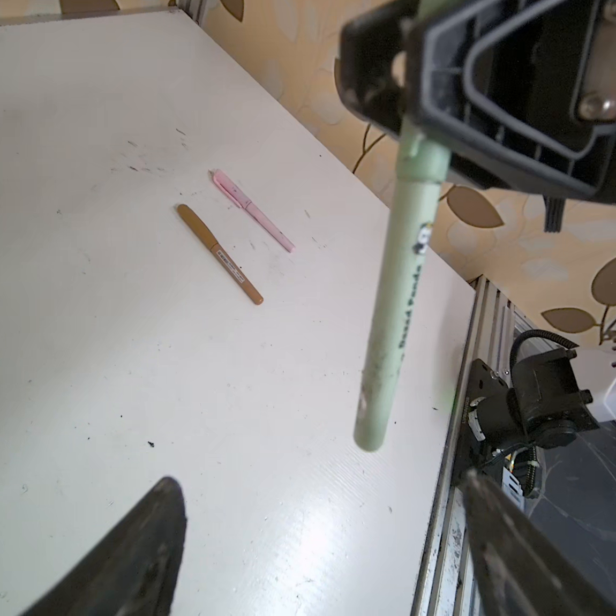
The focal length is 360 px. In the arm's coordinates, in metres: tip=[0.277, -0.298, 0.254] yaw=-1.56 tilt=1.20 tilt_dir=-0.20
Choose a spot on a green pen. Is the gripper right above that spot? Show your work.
Green pen: pixel (398, 284)
Going straight down, the gripper lands at: (162, 567)
Gap right in the image: about 0.001 m
Gap up in the image: about 0.042 m
Image right, in the arm's axes = (cos(yaw), sin(yaw)) = (cos(-1.56), sin(-1.56)) = (0.011, -1.000)
Image up, in the arm's axes = (-sin(yaw), cos(yaw)) = (1.000, 0.011)
Move = gap right * image right + gap up * image up = 0.001 * (0.011, -1.000) + 0.042 * (1.000, 0.011) = (0.042, -0.001) m
Target = tip + move = (0.277, -0.298) + (0.042, -0.001) = (0.319, -0.299) m
Length of the move = sqrt(0.042^2 + (-0.001)^2) = 0.042 m
Lined up (within 0.02 m)? 0.042 >= 0.02, so no
